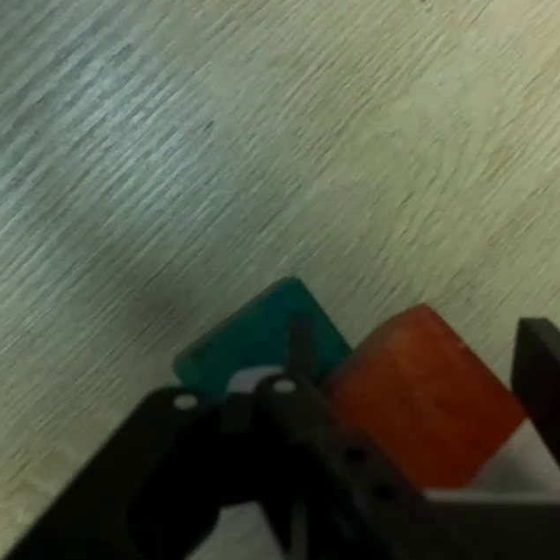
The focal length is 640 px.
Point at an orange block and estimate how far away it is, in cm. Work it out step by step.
Position in the image: (417, 394)
Edges: (360, 344), (489, 458)
Apparent span = √((489 − 360)² + (458 − 344)²) = 172 px
Physical span ≈ 4.1 cm
Distance = focal length × physical span / apparent span = 640 × 4.1 / 172 = 15.3 cm
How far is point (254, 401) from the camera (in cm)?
12.4
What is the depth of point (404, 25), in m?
0.274
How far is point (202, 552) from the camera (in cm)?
26.1
